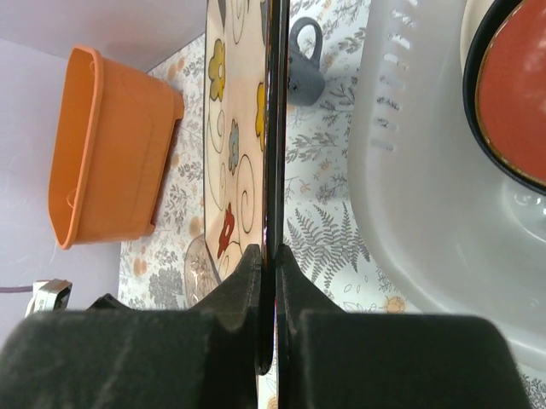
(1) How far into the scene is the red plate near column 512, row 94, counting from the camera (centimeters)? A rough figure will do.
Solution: Around 18 cm.
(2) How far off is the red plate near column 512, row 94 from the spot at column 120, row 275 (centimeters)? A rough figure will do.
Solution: It's about 90 cm.
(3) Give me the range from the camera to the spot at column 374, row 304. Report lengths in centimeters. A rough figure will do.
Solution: The spot at column 374, row 304 sits about 34 cm away.
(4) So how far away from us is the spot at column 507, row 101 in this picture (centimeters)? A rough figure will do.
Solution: Around 18 cm.
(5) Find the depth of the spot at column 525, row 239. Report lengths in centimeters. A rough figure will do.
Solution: Its depth is about 25 cm.
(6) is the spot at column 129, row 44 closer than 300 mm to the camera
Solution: Nope.
